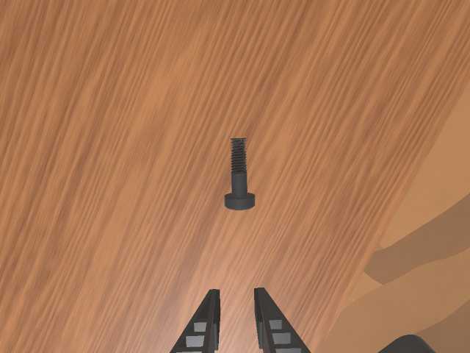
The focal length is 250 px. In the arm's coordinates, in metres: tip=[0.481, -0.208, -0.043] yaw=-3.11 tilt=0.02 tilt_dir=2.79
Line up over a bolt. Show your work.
Bolt: at (239, 179)
Spot straight below the gripper: (234, 252)
Gap right in the picture ≈ 0.002 m
Gap up in the picture ≈ 0.042 m
Picture right, in the arm's axes = (cos(yaw), sin(yaw)) = (cos(-3.11), sin(-3.11)) = (-1.000, -0.032)
Picture up, in the arm's axes = (-sin(yaw), cos(yaw)) = (0.032, -1.000)
Move = gap right * picture right + gap up * picture up = 0.002 * (-1.000, -0.032) + 0.042 * (0.032, -1.000) = (-0.001, -0.042) m
Goal = tip + move = (0.481, -0.208) + (-0.001, -0.042) = (0.480, -0.250) m
Length of the move = sqrt((-0.001)^2 + (-0.042)^2) = 0.042 m
Lined up already (within 0.02 m)? 0.042 >= 0.02, so no
